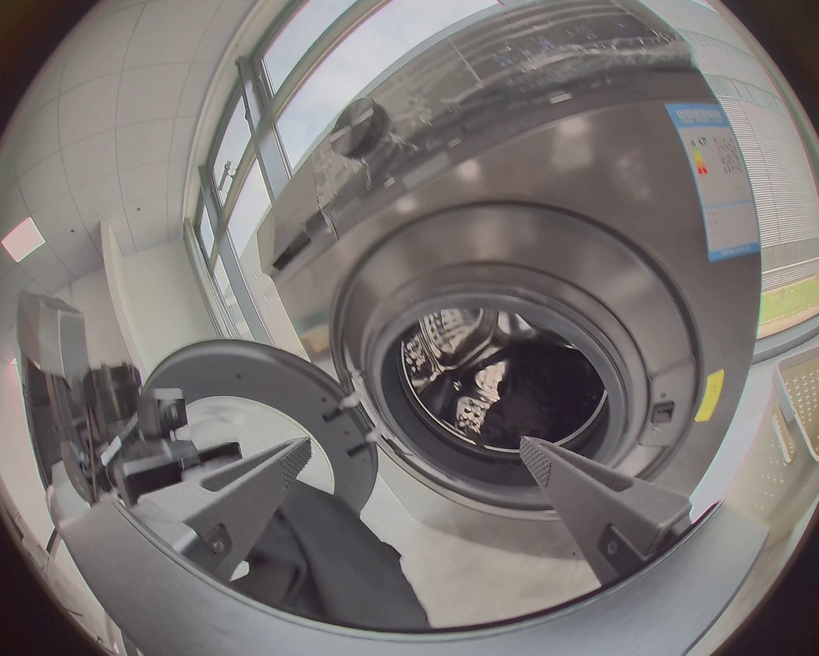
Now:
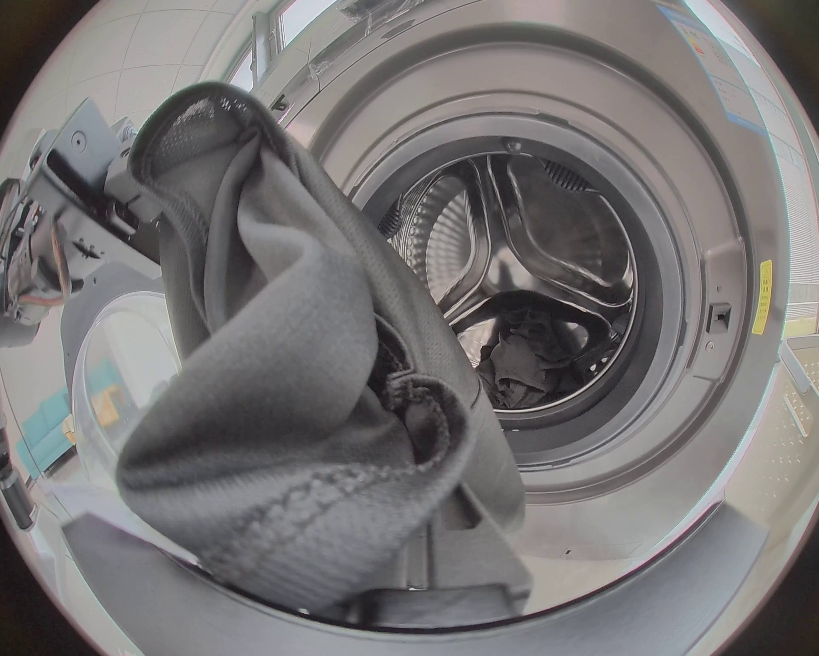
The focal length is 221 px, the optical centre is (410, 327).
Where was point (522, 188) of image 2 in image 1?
hidden
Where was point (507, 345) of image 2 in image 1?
[514, 394]
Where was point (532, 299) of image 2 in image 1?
[537, 348]
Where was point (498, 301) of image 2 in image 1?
[508, 348]
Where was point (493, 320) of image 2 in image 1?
[506, 362]
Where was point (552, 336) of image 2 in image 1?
[553, 382]
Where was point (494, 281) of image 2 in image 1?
[505, 331]
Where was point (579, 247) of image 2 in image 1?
hidden
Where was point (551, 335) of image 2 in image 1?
[552, 382]
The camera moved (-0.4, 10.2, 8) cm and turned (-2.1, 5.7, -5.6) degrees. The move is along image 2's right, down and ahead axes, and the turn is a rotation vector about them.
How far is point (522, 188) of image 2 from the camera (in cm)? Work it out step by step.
Match in image 1: hidden, so can't triangulate
Depth: about 33.3 cm
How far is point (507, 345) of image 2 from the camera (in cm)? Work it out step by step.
Match in image 1: (514, 394)
Lens distortion: too large to triangulate
Depth: about 32.6 cm
